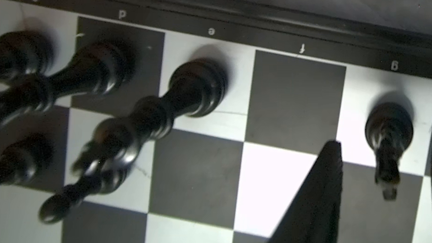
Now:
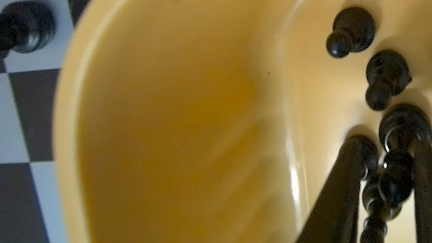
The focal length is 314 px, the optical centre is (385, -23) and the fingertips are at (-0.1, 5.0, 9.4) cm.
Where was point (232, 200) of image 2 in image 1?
out of view
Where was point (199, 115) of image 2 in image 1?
out of view
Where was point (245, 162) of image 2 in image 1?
out of view
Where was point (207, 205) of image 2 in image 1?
out of view
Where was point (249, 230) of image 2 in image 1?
out of view
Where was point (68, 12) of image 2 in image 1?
[429, 127]
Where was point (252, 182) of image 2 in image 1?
out of view
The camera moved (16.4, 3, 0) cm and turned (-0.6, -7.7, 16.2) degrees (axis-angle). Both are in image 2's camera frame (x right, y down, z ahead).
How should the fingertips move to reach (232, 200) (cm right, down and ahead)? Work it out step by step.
Same point in image 1: out of view, so can't triangulate
Depth ≈ 10.5 cm
Right of the camera ≈ -5.1 cm
Down from the camera ≈ 7.0 cm
Offset = (right, down, depth) − fingertips = (-5.1, 7.0, 10.5) − (-0.1, 5.0, 9.4) = (-5.0, 2.0, 1.1) cm
Would the fingertips close on that exact spot? no
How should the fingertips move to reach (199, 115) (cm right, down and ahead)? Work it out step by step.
Same point in image 1: out of view, so can't triangulate
Depth ≈ 9.3 cm
Right of the camera ≈ -5.5 cm
Down from the camera ≈ 3.8 cm
Offset = (right, down, depth) − fingertips = (-5.5, 3.8, 9.3) − (-0.1, 5.0, 9.4) = (-5.4, -1.2, -0.1) cm
Would the fingertips close on that exact spot? no
